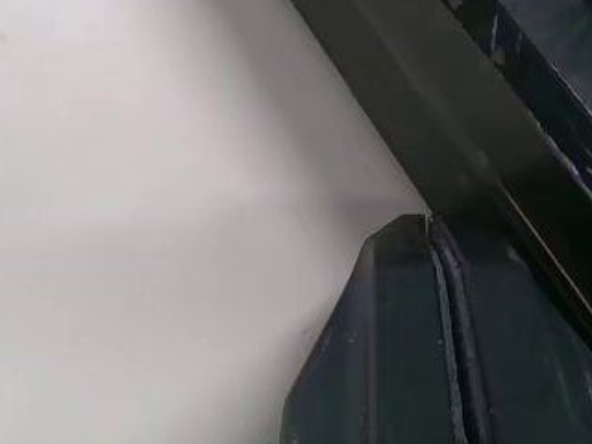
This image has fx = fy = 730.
The estimated depth of the surface at <426, 54> from the camera is 3 in.
Comparing the surface at <317, 121> with the surface at <572, 402>, the nearer to the camera is the surface at <572, 402>.
Straight-line distance, the surface at <222, 296> to the surface at <389, 304>: 1 in.
In this photo, of the surface at <52, 245> and the surface at <520, 382>, the more distant one is the surface at <52, 245>.
From the viewpoint of this photo, the surface at <222, 296> is 4 in away.
From the lens, the surface at <389, 304> is about 3 in away.
